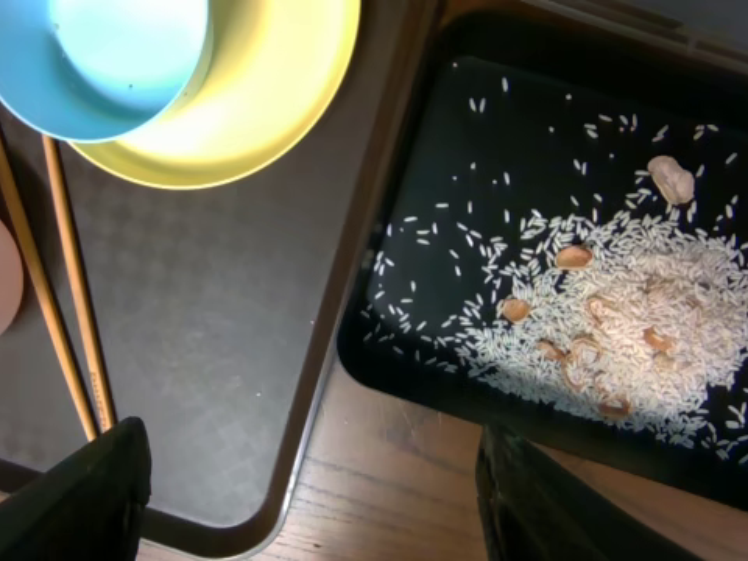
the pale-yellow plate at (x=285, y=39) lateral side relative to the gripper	Left.
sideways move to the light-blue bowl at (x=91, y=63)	Left 122 mm.
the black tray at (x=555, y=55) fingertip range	254 mm.
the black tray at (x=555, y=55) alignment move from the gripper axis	Right 126 mm, up 68 mm.
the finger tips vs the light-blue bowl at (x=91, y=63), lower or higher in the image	Lower.
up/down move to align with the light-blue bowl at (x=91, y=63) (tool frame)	Up 64 mm.
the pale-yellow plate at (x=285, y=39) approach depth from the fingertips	223 mm.
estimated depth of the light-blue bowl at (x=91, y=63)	280 mm.
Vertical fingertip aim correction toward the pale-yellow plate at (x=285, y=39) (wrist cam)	Up.
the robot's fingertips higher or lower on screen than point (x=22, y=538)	Higher.
